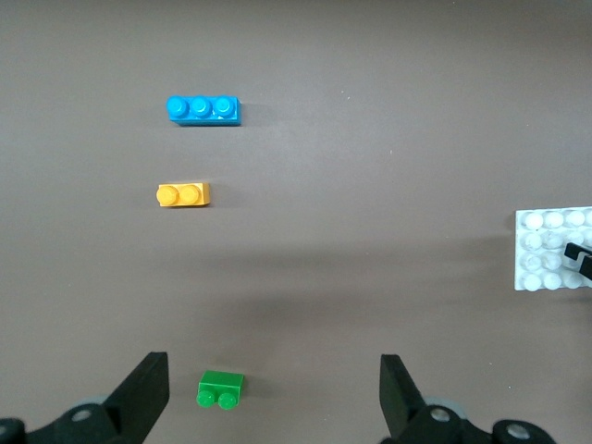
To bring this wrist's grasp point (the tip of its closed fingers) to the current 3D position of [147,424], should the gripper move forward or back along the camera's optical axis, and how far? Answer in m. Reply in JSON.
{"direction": "back", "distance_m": 0.036}

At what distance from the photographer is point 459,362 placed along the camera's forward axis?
0.578 metres

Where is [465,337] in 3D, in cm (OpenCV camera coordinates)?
(26.9, 17.9, 57.4)

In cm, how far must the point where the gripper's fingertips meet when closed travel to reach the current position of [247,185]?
40.3

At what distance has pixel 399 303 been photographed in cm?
56.5

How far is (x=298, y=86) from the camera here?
52.7 cm

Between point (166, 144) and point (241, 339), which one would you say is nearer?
point (166, 144)

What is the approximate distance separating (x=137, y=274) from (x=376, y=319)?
1.247 feet

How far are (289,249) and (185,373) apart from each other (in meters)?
0.263

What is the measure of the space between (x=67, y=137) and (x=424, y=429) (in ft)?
1.978

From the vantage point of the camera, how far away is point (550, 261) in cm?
55.3

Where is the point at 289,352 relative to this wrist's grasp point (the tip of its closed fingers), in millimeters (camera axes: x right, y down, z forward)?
(-5, 140, 407)

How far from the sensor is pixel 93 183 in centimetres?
53.7

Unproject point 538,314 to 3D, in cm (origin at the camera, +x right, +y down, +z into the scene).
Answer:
(38.6, 14.2, 57.2)

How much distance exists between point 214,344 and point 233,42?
46.0 centimetres

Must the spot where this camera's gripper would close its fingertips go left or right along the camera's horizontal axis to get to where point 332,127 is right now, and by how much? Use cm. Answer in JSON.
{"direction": "right", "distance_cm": 6.0}

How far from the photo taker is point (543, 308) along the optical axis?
1.873 feet

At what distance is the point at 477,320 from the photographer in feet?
1.873

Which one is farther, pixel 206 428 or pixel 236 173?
pixel 206 428

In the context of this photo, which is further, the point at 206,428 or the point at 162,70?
the point at 206,428

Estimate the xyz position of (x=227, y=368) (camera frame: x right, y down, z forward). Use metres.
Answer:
(-0.115, 0.229, 0.573)

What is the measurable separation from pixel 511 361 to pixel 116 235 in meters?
0.660

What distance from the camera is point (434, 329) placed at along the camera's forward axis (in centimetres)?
57.1

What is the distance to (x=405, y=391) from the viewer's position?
12.0 centimetres

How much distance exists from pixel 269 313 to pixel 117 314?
0.240 m
